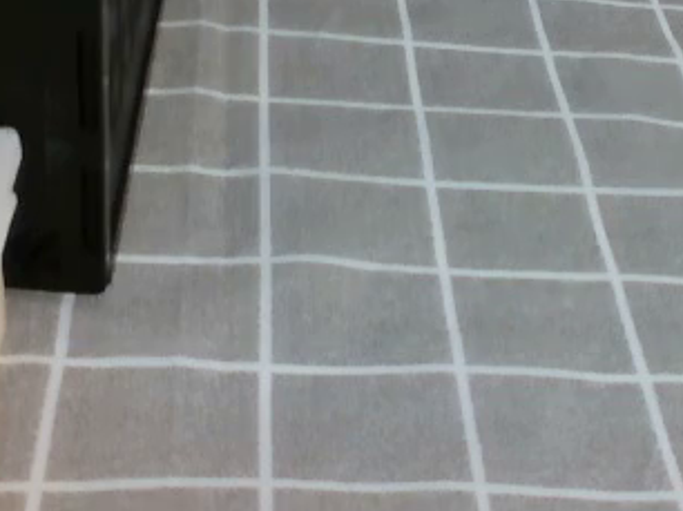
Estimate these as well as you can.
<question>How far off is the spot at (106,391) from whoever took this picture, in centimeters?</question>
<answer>Somewhere near 32 centimeters.</answer>
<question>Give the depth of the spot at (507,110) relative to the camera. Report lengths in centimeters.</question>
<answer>About 43 centimeters.</answer>
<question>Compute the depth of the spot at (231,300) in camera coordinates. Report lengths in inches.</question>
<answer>14 inches or so.</answer>
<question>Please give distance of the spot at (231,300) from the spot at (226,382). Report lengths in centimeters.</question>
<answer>Approximately 3 centimeters.</answer>
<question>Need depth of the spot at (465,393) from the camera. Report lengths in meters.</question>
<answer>Depth: 0.33 meters.</answer>
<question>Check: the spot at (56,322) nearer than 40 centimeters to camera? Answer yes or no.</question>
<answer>yes</answer>
